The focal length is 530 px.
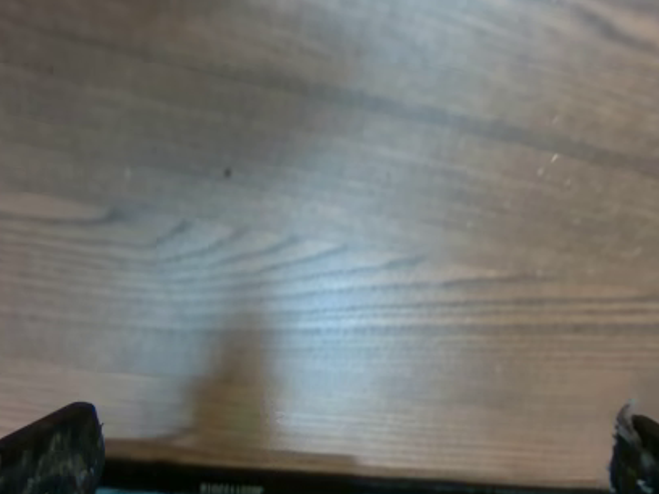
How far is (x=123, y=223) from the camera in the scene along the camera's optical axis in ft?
1.003

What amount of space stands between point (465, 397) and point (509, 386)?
34 mm

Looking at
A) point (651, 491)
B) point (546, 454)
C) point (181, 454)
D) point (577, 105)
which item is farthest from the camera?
point (546, 454)

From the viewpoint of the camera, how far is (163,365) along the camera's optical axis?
356 millimetres

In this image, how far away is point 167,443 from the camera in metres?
0.391

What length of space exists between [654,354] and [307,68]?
33.0cm

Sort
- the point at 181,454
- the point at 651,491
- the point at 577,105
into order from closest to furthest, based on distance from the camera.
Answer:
1. the point at 651,491
2. the point at 577,105
3. the point at 181,454

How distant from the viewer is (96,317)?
1.098ft

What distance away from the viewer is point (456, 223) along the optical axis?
31.8 cm

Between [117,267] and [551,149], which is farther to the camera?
[117,267]

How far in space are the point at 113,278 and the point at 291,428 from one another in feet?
0.553

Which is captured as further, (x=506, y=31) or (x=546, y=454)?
(x=546, y=454)

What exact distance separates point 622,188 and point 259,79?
22.6 cm

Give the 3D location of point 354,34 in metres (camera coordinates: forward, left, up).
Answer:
(0.264, -0.013, 0.107)

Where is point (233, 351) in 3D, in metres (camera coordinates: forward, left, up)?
(0.354, 0.063, -0.069)

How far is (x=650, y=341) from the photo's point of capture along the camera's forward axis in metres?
0.374

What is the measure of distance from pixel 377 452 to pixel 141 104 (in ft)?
0.993

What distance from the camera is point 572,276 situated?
34.2 cm

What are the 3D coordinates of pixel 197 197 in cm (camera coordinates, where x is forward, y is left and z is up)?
(30.1, 7.3, 2.8)

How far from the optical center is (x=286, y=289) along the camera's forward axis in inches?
13.12

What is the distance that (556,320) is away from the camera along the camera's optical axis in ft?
1.179

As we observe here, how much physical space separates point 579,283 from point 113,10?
1.038 feet
